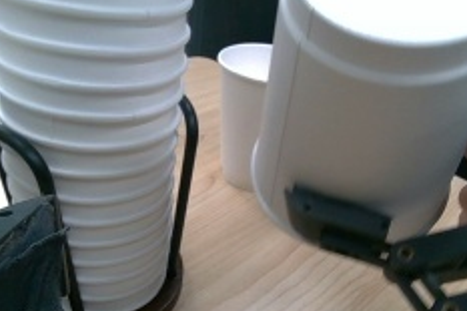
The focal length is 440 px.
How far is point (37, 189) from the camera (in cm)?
19.8
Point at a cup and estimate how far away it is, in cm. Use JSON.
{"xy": [243, 59], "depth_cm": 38.0}
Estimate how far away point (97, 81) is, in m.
0.170
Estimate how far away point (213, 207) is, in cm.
37.1
